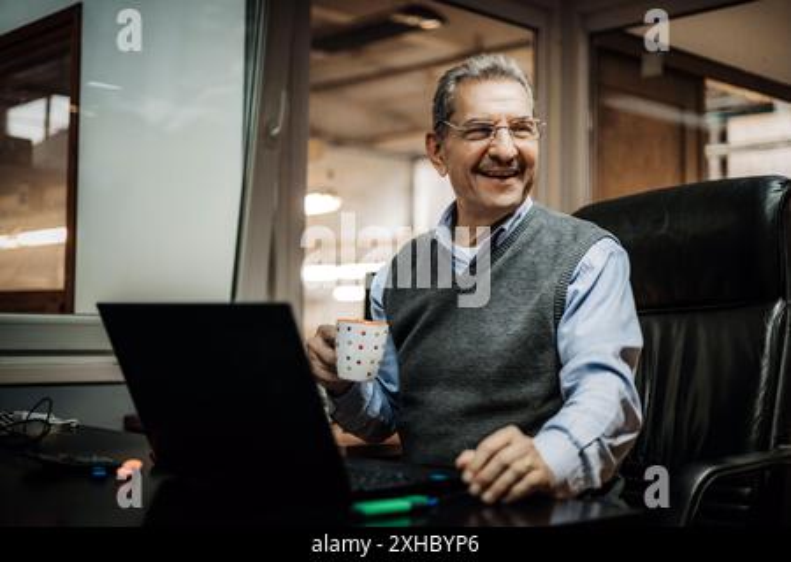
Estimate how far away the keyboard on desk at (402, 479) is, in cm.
94.6
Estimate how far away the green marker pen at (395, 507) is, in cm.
83.8
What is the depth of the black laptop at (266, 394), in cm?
88.9
